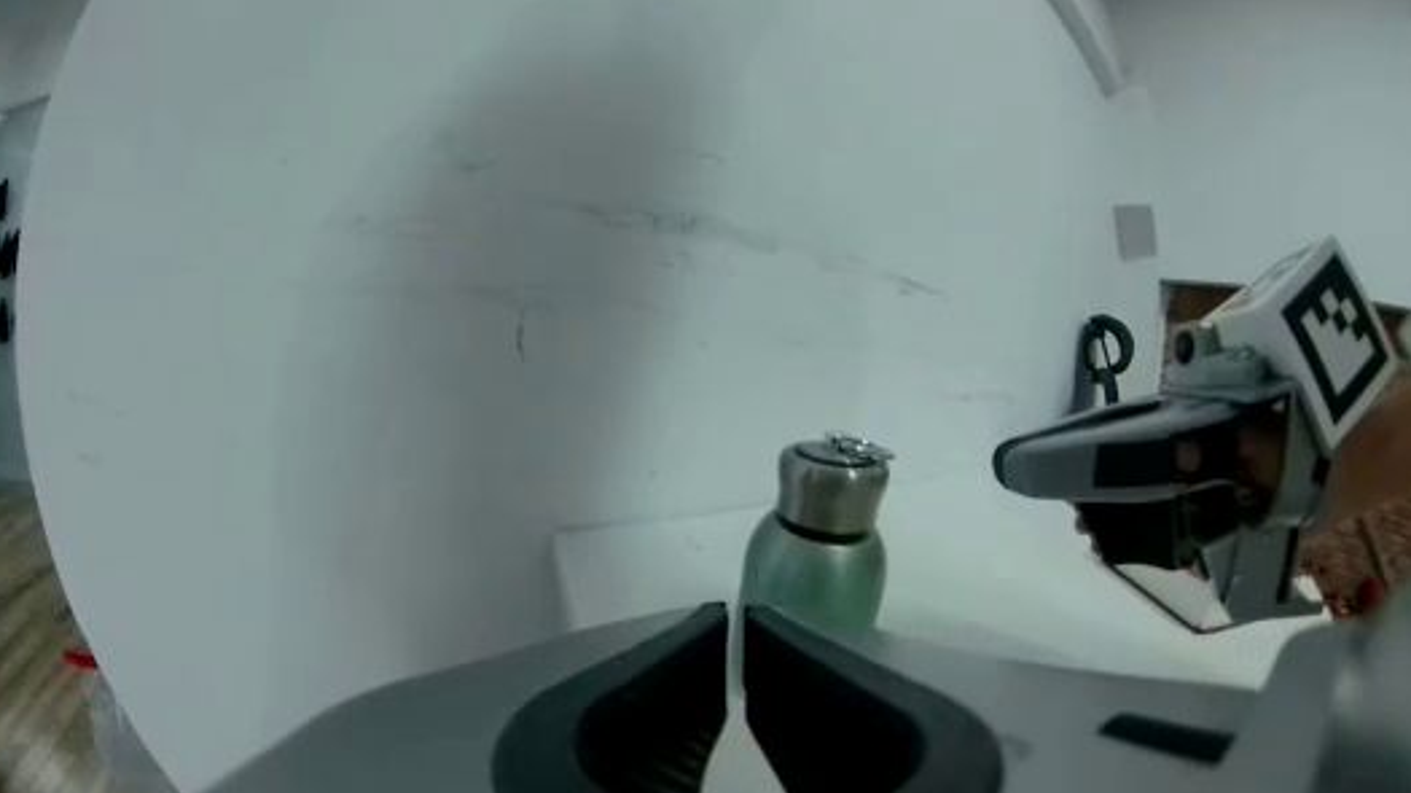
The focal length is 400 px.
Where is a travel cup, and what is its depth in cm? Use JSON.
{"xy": [810, 584], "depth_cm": 17.2}
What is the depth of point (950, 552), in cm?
38.4
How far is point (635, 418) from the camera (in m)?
0.360
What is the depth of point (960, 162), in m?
0.546
